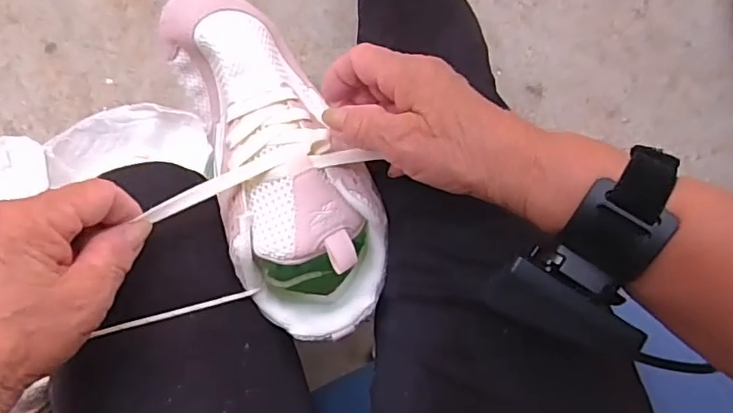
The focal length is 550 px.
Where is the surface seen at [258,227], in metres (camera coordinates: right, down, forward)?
(-0.062, 0.012, 0.314)

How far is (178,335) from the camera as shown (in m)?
0.304

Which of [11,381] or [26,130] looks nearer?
[11,381]

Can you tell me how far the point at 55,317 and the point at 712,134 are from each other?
742 mm

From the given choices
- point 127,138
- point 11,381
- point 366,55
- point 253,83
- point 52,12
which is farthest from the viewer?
point 52,12

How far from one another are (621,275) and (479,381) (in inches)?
4.72

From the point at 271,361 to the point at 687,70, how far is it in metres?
0.637

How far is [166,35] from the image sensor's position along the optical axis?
329 millimetres

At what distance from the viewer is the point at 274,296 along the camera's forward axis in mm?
356

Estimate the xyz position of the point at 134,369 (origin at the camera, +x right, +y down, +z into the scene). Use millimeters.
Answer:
(-127, 89, 299)

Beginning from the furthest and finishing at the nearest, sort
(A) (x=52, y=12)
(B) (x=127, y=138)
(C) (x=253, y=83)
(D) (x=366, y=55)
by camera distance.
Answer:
(A) (x=52, y=12) > (B) (x=127, y=138) > (C) (x=253, y=83) > (D) (x=366, y=55)

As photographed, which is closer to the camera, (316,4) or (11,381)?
(11,381)

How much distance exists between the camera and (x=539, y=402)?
1.030 ft

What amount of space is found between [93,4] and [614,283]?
680 millimetres

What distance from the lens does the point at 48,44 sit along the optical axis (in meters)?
0.669

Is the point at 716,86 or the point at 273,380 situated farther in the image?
the point at 716,86

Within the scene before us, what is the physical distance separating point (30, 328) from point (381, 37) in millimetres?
334

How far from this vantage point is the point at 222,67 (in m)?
0.320

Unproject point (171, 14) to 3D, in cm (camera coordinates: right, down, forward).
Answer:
(-11.9, -11.7, 32.8)

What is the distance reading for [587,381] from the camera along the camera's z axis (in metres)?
0.317

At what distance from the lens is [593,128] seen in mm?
685

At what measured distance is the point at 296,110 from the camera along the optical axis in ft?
1.078

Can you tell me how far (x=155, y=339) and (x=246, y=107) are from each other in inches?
5.56
